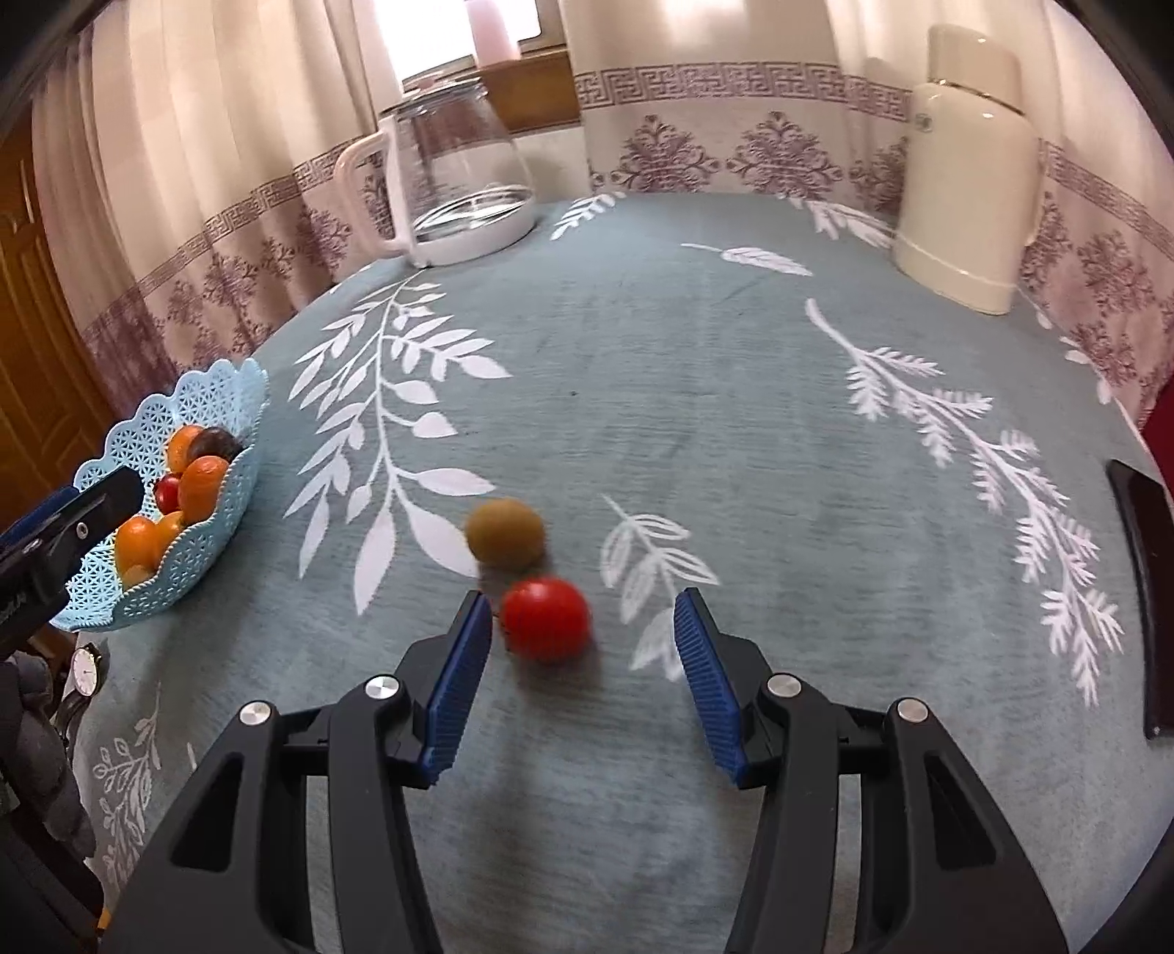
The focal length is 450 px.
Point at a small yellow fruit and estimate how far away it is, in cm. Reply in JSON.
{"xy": [503, 531], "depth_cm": 15.2}
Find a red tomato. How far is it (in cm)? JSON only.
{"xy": [544, 614], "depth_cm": 12.7}
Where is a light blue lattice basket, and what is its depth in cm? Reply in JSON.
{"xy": [226, 395], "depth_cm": 24.5}
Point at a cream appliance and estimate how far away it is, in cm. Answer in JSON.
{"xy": [454, 173], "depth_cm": 37.2}
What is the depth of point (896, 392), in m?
0.188
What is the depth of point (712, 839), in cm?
9.1
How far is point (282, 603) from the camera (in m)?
0.164
